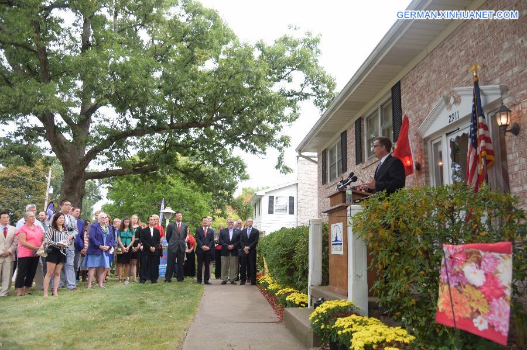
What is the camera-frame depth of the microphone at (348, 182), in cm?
541.4
